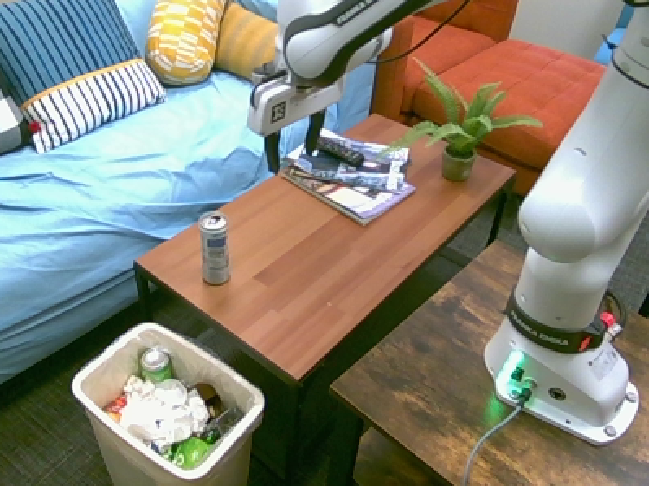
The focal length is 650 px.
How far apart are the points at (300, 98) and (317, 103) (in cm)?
5.0
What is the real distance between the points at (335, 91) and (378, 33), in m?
0.307
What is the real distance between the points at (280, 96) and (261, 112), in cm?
4.0
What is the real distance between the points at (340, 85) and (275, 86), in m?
0.155
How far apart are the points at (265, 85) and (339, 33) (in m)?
0.199
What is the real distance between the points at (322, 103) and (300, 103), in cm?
6.0
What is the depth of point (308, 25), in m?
0.843
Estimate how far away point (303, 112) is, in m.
1.069
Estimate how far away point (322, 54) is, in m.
0.842
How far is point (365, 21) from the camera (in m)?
0.798
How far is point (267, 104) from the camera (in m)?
0.995
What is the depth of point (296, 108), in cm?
105.1
